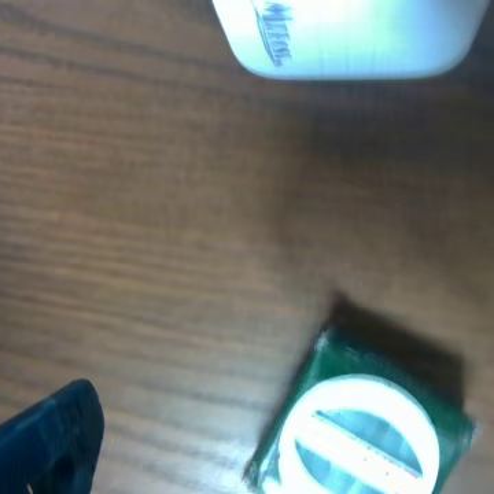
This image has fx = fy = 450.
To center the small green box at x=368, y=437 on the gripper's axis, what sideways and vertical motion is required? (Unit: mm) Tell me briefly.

You'd move 19 mm to the right and 55 mm down.

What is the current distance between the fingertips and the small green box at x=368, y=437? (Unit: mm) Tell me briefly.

Estimated at 72 mm.

